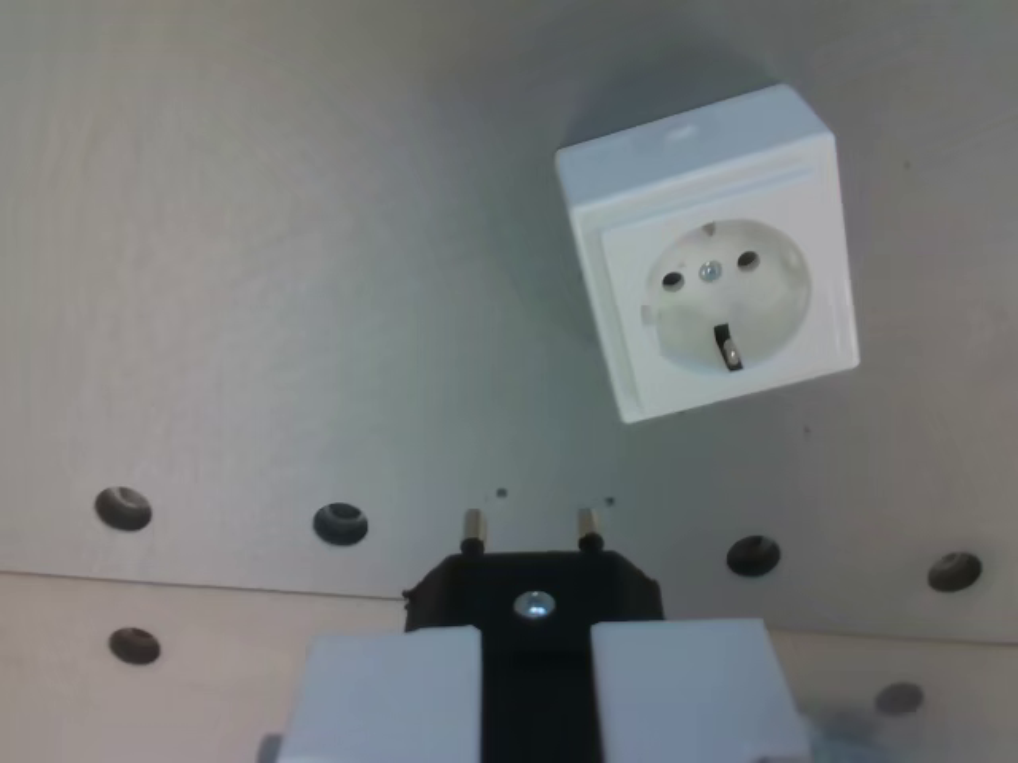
### Of the two upright gridlines in a rule-of-thirds overlay, which one, left or right, is more distant from the white socket?
left

### With the camera held level facing north, which way from centre lies the white socket, west or east?
east

